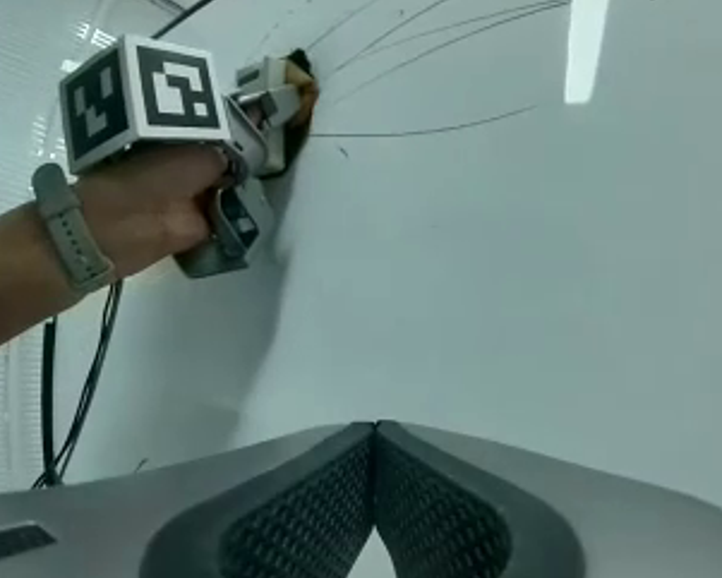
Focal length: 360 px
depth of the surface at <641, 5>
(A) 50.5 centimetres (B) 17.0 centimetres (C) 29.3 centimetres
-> B
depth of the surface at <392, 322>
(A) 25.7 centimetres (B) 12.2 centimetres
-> A
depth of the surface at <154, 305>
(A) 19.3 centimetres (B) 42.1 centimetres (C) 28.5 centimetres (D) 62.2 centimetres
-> B
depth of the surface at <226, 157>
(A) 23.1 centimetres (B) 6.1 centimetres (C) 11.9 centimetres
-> A
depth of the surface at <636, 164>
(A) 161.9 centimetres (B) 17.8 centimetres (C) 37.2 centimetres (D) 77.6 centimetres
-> B
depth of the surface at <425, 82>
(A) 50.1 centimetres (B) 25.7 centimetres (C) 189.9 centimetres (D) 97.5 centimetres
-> B
